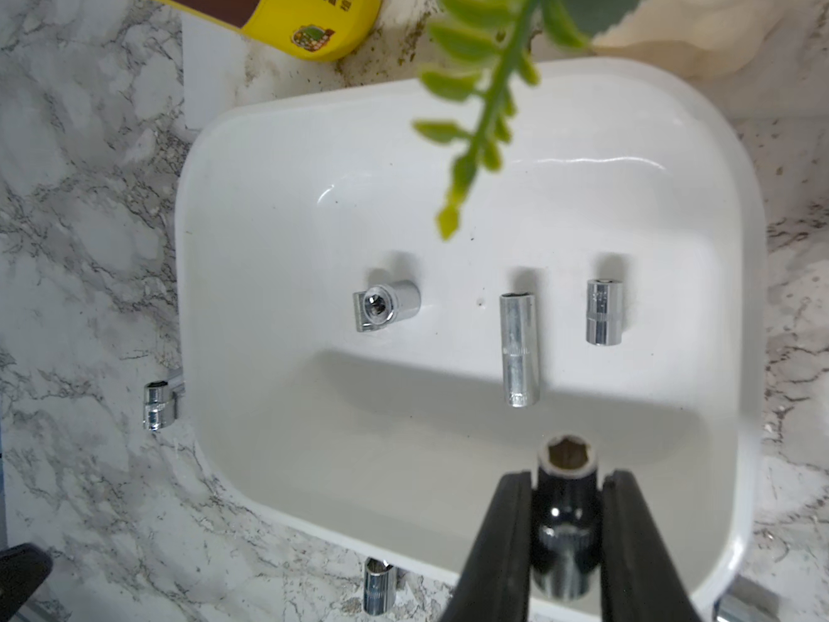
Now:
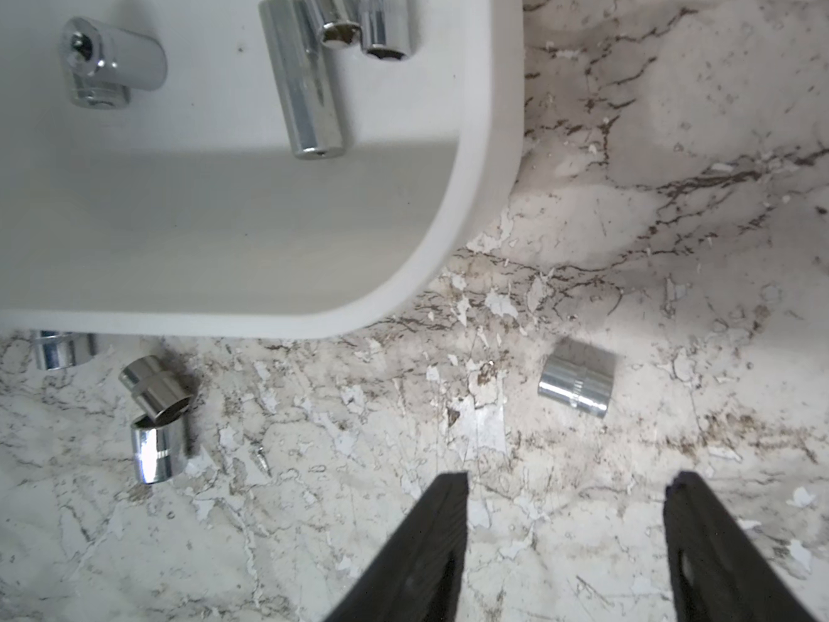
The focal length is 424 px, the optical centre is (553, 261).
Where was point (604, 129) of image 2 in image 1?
[779, 414]
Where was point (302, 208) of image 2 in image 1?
[515, 426]
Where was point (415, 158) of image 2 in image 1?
[614, 408]
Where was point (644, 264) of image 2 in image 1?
[811, 529]
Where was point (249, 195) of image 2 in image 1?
[473, 407]
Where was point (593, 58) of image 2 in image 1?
[772, 359]
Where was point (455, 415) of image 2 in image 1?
hidden
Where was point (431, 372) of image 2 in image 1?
hidden
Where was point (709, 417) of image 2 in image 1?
out of view
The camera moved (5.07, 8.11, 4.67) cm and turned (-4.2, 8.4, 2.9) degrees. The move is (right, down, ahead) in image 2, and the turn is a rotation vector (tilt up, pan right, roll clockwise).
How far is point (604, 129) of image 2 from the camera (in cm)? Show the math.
Match in image 1: (779, 414)
Lens distortion: small, but non-square pixels can throw off triangulation
Depth ≈ 13.9 cm
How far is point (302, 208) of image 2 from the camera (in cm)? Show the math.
Match in image 1: (515, 426)
Lens distortion: small, but non-square pixels can throw off triangulation
Depth ≈ 16.2 cm
